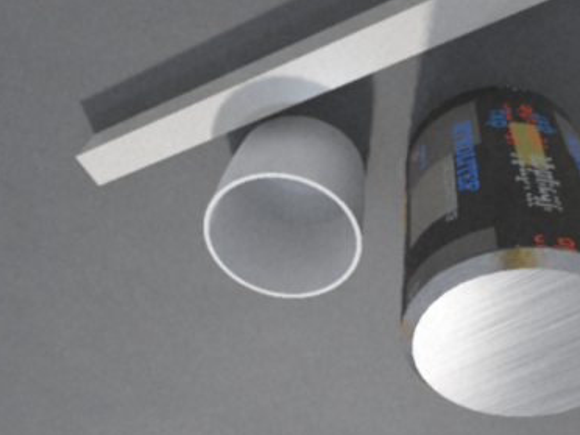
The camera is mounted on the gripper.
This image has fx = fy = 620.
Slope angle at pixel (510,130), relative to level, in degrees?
approx. 90°
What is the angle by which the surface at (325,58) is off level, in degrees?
approx. 1°
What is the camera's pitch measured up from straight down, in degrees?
approx. 39°
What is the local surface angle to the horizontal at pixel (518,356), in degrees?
approx. 0°
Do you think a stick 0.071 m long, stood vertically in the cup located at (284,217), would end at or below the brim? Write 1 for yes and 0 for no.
0
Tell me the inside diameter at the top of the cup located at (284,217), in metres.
approx. 0.061 m
